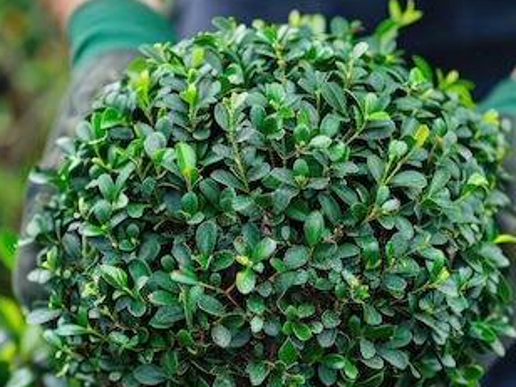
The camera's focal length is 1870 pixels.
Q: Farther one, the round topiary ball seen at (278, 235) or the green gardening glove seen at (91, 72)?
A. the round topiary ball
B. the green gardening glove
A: B.
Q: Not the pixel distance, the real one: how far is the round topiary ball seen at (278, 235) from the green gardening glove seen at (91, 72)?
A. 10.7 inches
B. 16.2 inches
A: A.
